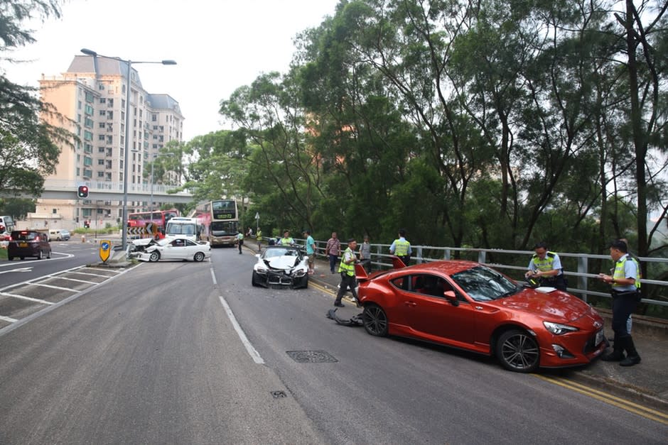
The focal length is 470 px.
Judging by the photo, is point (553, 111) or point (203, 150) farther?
point (203, 150)

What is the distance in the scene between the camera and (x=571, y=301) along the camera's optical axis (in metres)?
7.16

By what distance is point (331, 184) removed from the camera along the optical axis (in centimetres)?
2902

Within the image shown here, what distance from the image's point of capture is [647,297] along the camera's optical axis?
12164mm

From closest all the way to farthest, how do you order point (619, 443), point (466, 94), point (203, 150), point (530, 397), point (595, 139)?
point (619, 443) → point (530, 397) → point (595, 139) → point (466, 94) → point (203, 150)

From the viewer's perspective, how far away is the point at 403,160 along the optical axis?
70.7 ft

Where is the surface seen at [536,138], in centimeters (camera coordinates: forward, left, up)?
(1576, -675, 281)

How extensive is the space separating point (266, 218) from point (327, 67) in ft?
109

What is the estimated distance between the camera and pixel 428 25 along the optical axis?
17953 millimetres

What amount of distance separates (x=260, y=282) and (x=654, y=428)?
12.3 m

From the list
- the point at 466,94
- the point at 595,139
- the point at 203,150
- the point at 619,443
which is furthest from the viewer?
the point at 203,150

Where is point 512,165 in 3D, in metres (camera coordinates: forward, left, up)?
(17.66, -6.66, 2.12)

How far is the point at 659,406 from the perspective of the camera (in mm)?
5195

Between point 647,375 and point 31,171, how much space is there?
115 ft

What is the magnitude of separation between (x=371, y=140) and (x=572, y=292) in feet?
45.9

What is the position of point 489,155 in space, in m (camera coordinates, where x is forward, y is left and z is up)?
(17.95, -5.91, 2.53)

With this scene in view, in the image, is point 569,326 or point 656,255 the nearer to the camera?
point 569,326

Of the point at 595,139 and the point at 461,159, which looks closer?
the point at 595,139

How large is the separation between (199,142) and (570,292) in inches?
2747

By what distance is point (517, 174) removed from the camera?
57.9 feet

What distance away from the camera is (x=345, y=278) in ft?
38.0

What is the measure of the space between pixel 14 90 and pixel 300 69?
12.5 metres

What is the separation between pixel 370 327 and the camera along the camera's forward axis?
872 cm
